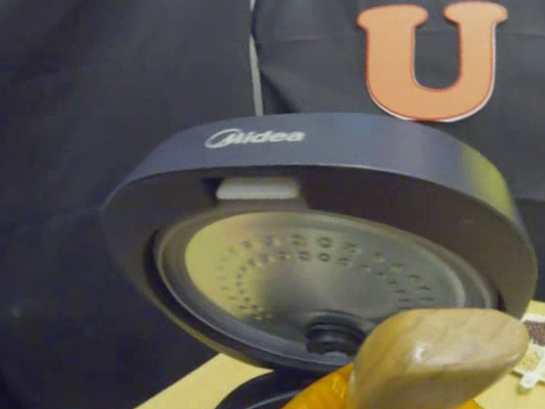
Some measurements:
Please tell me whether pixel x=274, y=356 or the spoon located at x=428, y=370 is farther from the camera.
pixel x=274, y=356
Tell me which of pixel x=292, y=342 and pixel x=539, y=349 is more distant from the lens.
pixel x=539, y=349
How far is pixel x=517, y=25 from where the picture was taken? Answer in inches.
19.9 inches
